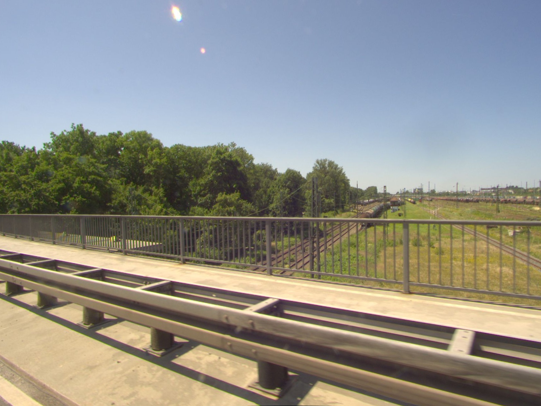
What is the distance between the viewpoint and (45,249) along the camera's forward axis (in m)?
10.4

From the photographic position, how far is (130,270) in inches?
268

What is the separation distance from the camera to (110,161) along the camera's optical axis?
2661 inches

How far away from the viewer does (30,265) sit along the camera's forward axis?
15.5 ft

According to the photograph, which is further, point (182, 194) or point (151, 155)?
point (182, 194)

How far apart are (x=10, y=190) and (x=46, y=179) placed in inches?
177

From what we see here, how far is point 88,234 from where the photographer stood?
10.1 metres

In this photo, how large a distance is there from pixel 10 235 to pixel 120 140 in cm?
5823

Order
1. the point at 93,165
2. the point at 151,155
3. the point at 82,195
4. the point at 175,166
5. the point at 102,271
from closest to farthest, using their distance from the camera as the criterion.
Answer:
the point at 102,271, the point at 82,195, the point at 93,165, the point at 151,155, the point at 175,166

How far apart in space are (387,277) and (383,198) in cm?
2798

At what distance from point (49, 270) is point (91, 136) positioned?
68.5 m

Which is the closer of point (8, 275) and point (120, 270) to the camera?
point (8, 275)

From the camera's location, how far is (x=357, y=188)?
54072mm

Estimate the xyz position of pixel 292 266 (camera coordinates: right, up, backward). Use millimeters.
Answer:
(3364, -8994, -48472)

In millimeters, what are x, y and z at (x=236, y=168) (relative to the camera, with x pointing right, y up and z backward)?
(-7674, 7505, -75883)

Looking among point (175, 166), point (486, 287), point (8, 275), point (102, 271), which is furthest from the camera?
point (175, 166)

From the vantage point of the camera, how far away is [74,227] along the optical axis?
34.7 feet

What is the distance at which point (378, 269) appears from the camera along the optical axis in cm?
4057

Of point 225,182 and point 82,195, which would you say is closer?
point 82,195

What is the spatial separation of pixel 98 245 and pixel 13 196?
136 feet

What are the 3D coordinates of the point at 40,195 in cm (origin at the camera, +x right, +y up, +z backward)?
(-2839, 92, -4270)

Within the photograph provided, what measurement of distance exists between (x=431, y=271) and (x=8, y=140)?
74.7 meters

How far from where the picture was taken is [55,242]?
11722 millimetres
